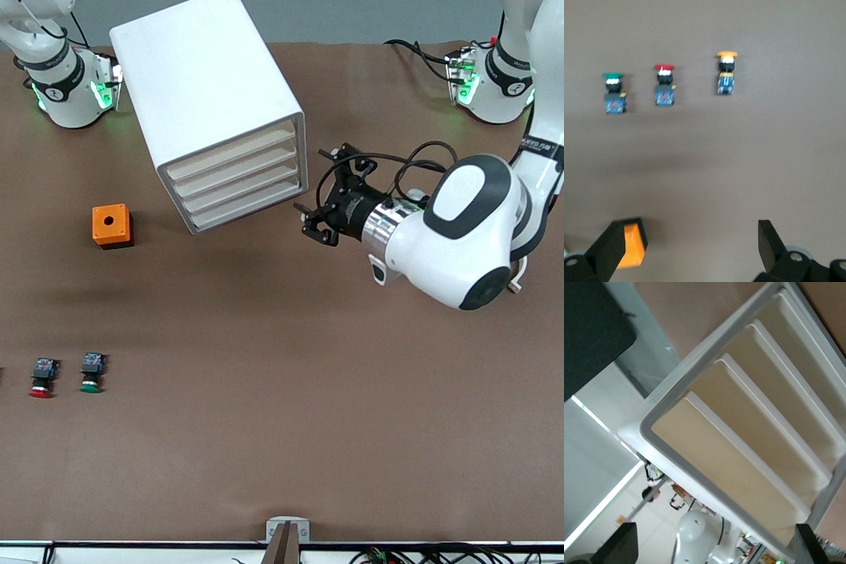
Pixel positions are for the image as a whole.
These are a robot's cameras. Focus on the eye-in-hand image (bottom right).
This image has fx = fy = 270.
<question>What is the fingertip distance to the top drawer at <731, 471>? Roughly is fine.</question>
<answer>0.17m</answer>
